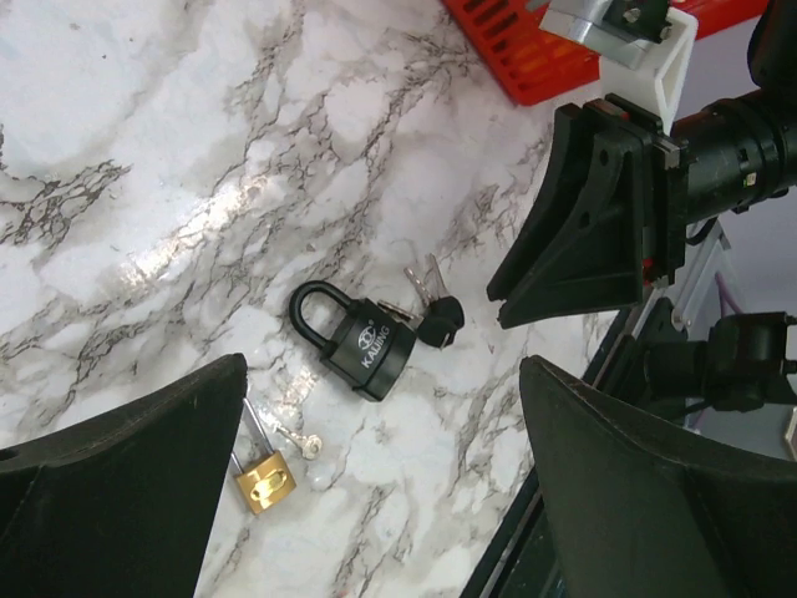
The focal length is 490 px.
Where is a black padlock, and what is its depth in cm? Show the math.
Position in the image: (369, 348)
Opposite edges: (291, 295), (400, 372)
Size in the image = √((400 − 291)² + (372 − 295)²) = 133 px
Real size ≈ 8.8 cm
Depth = focal length × real size ÷ size in the image = 490 × 8.8 ÷ 133 = 32.4 cm
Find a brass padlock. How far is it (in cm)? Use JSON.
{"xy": [267, 482], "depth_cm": 28.9}
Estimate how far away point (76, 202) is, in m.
0.260
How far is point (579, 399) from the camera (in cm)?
10.4
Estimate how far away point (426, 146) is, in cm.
41.2
